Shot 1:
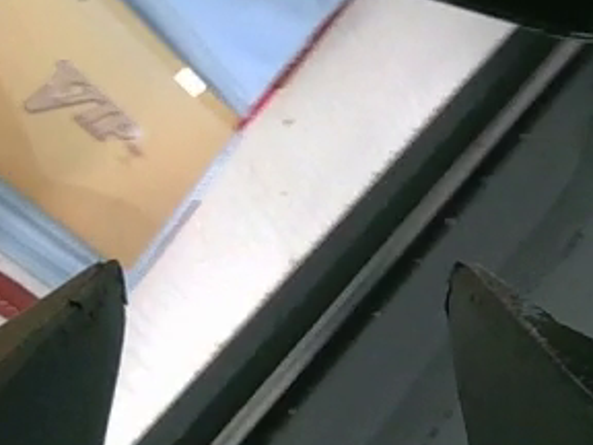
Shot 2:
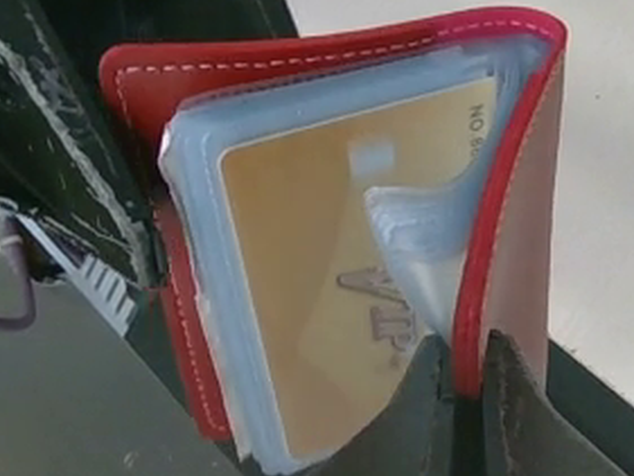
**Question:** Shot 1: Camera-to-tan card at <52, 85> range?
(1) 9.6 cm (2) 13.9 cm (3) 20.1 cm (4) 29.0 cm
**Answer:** 3

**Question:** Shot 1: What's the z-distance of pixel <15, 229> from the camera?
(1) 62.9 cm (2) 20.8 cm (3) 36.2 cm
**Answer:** 2

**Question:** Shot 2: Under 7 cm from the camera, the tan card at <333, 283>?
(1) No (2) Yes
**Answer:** 1

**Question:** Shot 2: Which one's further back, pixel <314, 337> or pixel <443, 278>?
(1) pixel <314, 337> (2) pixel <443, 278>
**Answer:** 1

